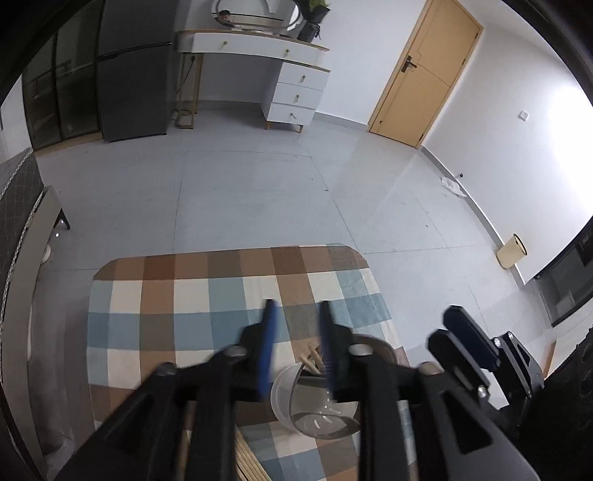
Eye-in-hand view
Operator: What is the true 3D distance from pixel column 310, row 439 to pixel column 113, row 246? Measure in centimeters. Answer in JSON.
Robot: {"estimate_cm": 90.8}
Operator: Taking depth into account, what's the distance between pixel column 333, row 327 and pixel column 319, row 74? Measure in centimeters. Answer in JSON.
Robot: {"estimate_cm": 163.4}
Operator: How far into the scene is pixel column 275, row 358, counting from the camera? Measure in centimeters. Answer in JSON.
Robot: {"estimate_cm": 33.6}
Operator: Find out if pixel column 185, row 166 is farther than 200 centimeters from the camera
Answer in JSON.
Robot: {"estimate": false}
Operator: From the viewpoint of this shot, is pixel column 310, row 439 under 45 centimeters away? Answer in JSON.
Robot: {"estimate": true}
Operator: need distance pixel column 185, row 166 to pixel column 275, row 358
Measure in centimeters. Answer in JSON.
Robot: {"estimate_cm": 110.3}
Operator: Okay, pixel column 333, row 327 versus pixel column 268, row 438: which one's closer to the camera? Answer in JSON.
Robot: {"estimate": "pixel column 333, row 327"}
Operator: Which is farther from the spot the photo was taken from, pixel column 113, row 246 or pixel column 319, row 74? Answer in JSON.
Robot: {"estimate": "pixel column 319, row 74"}
